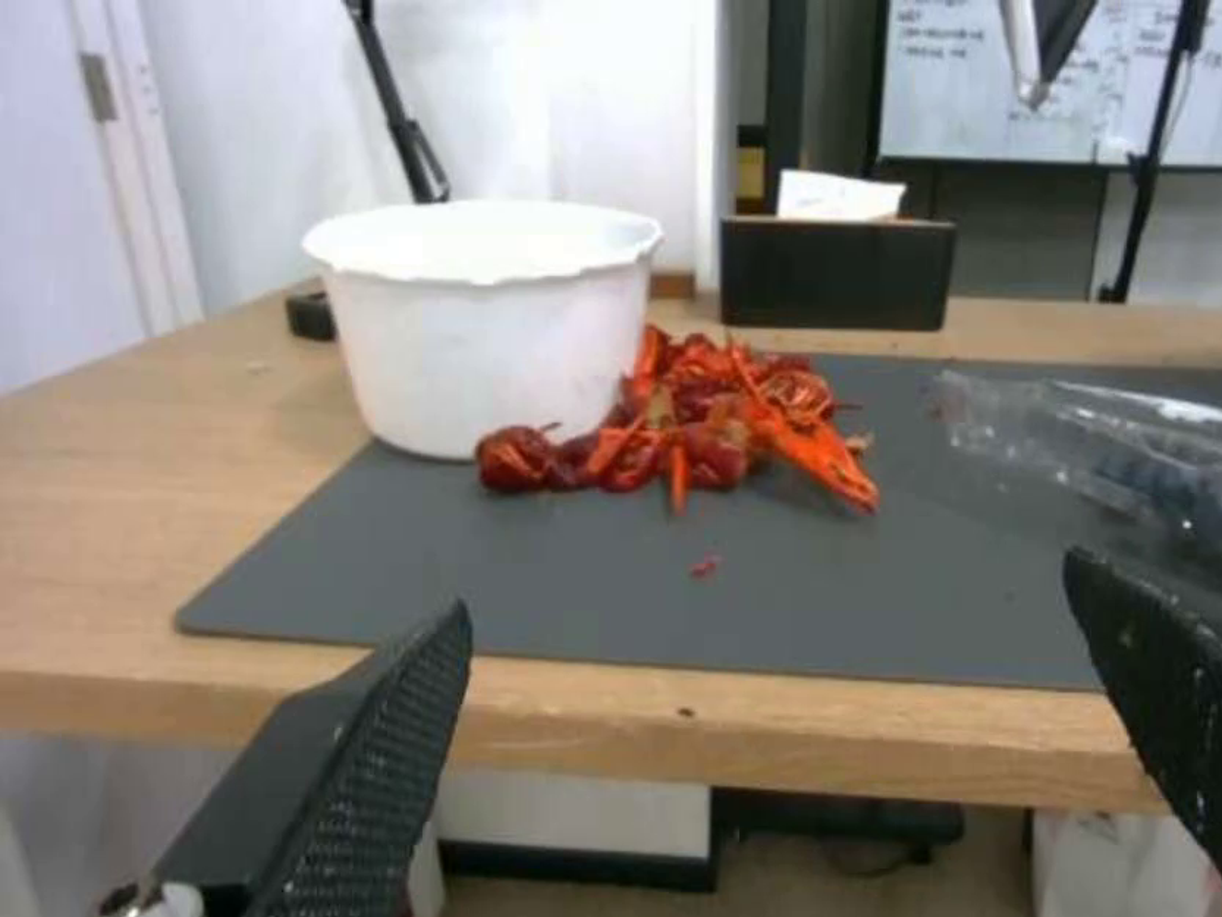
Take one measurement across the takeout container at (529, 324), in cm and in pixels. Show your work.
Actual size ≈ 18.8 cm
Edge pixels: (340, 339), (643, 316)
Size in pixels = √((643 - 340)² + (339 - 316)²) = 304 px
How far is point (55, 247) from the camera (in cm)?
70.3
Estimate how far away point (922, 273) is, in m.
0.703
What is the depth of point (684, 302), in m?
0.816
